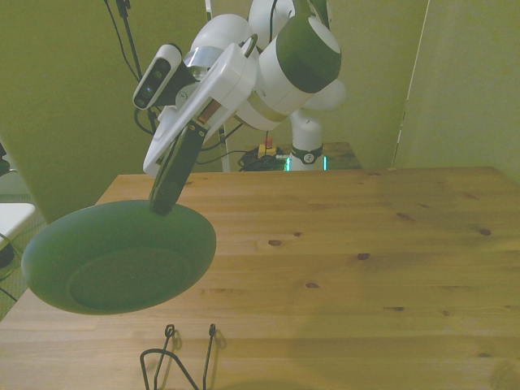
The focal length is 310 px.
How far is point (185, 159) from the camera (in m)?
0.316
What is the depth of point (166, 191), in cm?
29.6
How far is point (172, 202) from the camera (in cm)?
29.6
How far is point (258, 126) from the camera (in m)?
0.485
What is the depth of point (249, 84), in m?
0.295
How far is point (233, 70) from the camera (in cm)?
28.7
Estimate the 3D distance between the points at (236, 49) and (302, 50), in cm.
15.7
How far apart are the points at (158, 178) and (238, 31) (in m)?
0.253
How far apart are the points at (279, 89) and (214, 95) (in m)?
0.163
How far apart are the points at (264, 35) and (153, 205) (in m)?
0.432
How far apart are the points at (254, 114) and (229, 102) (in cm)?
16.7
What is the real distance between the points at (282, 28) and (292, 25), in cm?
3.2
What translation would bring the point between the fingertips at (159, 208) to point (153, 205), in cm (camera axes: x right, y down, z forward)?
-0.5, -0.3, -0.3
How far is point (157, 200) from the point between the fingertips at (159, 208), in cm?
1.0
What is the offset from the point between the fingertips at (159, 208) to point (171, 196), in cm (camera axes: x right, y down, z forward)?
1.0, -1.1, 0.2
